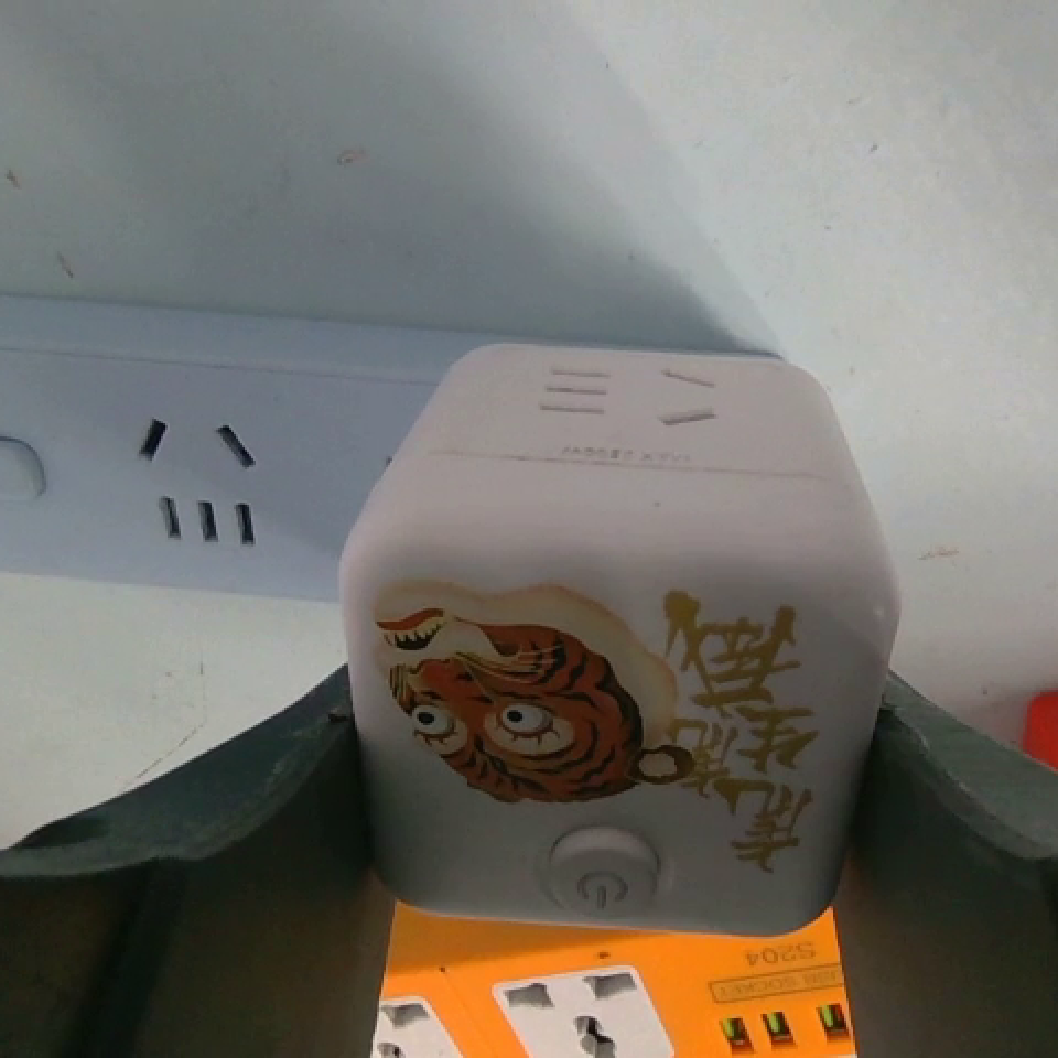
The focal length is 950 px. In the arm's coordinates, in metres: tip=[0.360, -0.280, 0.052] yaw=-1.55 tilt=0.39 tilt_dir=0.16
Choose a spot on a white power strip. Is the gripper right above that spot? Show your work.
White power strip: pixel (71, 439)
Going straight down, the gripper lands at: (637, 530)
Error right in the picture ~ -0.089 m
Error up in the picture ~ 0.029 m
Picture right, in the arm's axes = (cos(yaw), sin(yaw)) = (cos(-1.55), sin(-1.55)) = (0.021, -1.000)
Picture up, in the arm's axes = (-sin(yaw), cos(yaw)) = (1.000, 0.021)
Move = error right * picture right + error up * picture up = -0.089 * (0.021, -1.000) + 0.029 * (1.000, 0.021) = (0.027, 0.090) m
New position = tip + move = (0.360, -0.280) + (0.027, 0.090) = (0.387, -0.190) m
Length of the move = sqrt(0.027**2 + 0.090**2) = 0.094 m
Lined up (within 0.02 m)? 0.094 >= 0.02, so no
